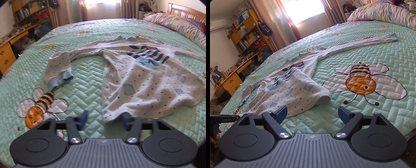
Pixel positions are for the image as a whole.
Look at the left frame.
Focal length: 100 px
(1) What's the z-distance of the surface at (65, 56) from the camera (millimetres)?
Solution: 298 millimetres
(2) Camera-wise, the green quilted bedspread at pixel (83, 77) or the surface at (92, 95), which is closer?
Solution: the surface at (92, 95)
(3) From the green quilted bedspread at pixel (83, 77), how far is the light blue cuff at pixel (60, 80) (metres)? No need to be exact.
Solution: 0.06 metres
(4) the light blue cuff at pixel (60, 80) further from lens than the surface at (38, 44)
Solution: no
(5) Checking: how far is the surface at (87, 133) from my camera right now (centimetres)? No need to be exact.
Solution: 15 centimetres
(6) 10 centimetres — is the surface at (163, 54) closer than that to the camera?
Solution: no
